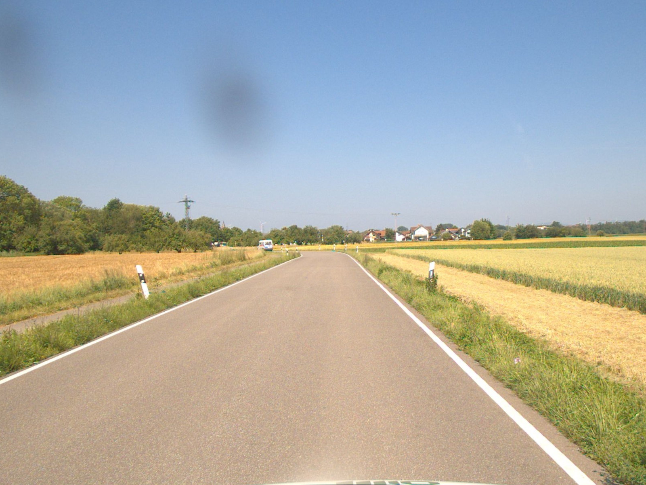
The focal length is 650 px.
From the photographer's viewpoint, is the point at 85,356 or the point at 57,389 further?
the point at 85,356

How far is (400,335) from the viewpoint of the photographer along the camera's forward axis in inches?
419

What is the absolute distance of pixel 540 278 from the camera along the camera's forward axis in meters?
26.1

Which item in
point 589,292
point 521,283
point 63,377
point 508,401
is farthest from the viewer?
point 521,283

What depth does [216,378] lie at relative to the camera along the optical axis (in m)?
7.47

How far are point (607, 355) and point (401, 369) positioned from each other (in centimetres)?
452

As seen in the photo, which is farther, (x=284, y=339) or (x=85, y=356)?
(x=284, y=339)

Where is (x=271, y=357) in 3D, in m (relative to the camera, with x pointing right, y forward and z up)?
(-0.67, 8.63, -1.45)

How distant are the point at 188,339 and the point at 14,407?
4106mm

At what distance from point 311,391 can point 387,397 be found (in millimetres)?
800

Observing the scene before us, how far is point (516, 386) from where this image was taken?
6885 mm

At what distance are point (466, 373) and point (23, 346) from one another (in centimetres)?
596

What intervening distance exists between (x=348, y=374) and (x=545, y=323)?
26.7 feet

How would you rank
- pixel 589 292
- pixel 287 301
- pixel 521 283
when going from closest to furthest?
pixel 287 301 → pixel 589 292 → pixel 521 283

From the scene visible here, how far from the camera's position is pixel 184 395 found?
667cm

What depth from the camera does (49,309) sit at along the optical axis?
18.8m

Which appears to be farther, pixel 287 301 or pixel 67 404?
pixel 287 301

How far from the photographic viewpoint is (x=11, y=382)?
7.95m

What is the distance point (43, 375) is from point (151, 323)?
5.24m

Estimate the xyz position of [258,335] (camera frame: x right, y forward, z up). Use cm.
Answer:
(-106, 1078, -145)

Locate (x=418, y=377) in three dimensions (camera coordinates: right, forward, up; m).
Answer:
(1.08, 7.36, -1.46)

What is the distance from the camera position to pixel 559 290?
24065 mm

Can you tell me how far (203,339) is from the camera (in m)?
10.7
